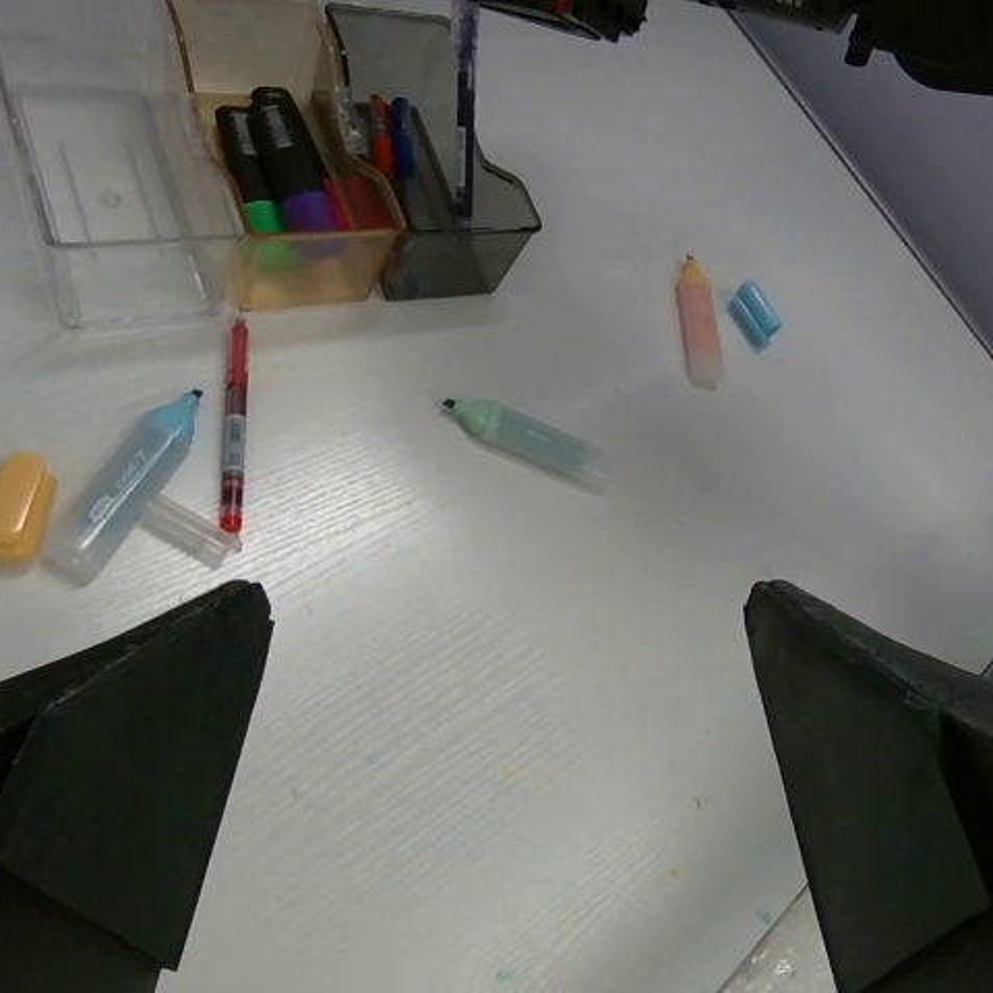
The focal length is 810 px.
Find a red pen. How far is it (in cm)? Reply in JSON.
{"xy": [234, 398], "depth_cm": 39.3}
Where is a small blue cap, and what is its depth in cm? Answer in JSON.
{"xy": [749, 305], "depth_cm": 57.3}
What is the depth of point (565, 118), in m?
0.591
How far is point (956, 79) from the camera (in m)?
0.317
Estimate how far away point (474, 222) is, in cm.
49.0
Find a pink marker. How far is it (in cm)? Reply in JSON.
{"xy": [704, 356], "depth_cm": 54.2}
